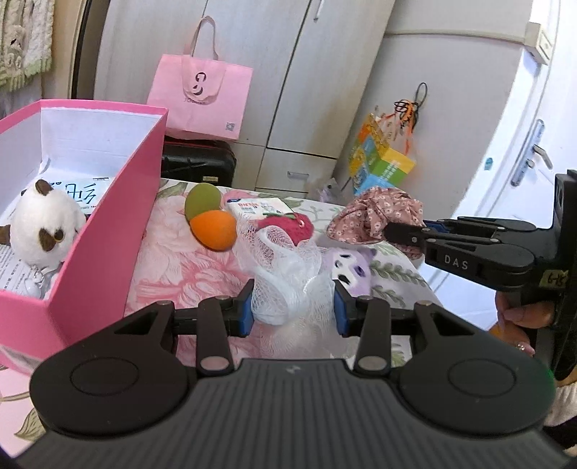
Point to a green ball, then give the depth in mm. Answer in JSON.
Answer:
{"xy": [202, 202], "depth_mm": 290}

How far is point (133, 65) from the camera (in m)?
0.686

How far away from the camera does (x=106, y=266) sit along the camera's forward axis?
0.438 ft

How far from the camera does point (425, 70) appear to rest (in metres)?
0.717

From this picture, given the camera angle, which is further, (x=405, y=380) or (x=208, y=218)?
(x=208, y=218)

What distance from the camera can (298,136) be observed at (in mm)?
1063

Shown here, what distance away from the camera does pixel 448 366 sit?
0.171ft

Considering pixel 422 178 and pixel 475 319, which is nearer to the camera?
pixel 422 178

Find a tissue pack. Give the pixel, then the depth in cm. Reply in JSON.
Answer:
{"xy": [256, 207], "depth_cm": 33.1}

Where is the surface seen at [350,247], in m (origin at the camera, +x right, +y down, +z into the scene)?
(0.065, 0.027, 0.291)

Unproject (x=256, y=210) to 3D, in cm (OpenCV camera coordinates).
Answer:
(-4.2, -1.5, 32.5)

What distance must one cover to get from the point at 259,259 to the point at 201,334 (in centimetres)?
6.4

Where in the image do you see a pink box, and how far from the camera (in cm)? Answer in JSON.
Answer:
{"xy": [105, 217], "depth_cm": 12.2}

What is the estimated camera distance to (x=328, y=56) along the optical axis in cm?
88.5

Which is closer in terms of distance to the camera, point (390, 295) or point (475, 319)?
point (390, 295)

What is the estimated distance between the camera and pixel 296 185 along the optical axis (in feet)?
3.979

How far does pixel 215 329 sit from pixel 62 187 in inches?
11.45

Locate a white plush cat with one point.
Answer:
[40,224]

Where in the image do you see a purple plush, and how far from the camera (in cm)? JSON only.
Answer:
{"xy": [348, 267], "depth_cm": 25.8}

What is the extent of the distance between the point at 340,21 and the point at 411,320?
1.085m

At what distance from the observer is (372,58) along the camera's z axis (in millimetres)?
933

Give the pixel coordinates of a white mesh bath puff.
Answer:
[289, 274]

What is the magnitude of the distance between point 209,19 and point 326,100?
0.554 metres
